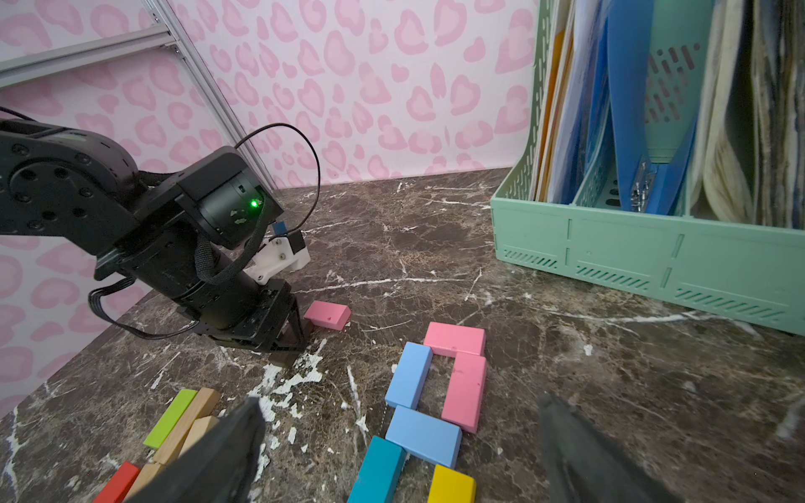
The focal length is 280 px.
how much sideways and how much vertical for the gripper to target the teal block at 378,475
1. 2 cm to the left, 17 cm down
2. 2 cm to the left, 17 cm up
1
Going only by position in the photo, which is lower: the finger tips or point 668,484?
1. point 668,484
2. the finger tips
1
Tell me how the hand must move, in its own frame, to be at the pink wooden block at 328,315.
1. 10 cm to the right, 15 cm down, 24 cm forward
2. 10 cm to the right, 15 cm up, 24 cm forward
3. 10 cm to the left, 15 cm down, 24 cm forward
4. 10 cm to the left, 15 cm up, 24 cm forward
3
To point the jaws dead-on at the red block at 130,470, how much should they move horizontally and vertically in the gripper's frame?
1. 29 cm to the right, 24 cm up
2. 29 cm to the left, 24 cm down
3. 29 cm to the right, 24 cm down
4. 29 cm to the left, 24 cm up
2
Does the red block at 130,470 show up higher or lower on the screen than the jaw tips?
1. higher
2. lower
2
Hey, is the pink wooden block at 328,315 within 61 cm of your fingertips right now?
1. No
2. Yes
2
